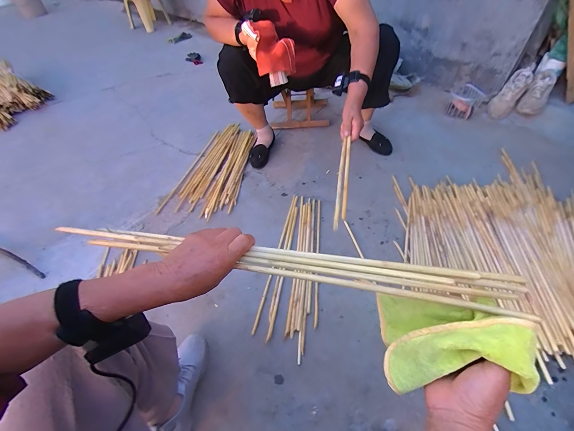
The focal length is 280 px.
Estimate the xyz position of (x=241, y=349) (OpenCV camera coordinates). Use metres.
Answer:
(-0.120, 0.351, 0.730)

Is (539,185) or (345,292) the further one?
(539,185)

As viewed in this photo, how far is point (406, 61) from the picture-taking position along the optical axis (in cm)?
146.4

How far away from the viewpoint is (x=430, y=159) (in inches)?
45.16

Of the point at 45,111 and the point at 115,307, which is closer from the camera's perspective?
the point at 115,307

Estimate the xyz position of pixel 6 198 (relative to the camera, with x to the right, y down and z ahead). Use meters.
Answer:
(-1.200, -0.071, 1.192)

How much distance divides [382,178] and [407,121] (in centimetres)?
38.5

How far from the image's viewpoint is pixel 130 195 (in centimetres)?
114.9

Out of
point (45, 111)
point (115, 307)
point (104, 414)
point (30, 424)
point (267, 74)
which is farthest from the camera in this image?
point (45, 111)

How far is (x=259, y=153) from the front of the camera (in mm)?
1205

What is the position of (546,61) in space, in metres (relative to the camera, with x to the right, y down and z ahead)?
(1.137, -0.674, 1.217)

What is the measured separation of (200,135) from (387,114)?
1.078 m

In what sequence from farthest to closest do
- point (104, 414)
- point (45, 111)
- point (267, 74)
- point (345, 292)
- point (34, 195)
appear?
point (45, 111) > point (34, 195) > point (345, 292) > point (267, 74) > point (104, 414)

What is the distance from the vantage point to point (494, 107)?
1282 millimetres

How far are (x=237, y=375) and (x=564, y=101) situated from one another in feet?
5.480

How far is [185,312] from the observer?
79.1cm

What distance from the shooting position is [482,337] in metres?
0.268

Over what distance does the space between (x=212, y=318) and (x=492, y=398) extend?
2.212 feet

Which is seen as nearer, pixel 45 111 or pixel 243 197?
pixel 243 197

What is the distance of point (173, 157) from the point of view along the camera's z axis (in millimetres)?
1284

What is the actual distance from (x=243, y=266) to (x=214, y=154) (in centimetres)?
97.5

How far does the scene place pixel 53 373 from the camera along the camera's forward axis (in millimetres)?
383

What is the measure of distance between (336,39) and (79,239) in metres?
1.140
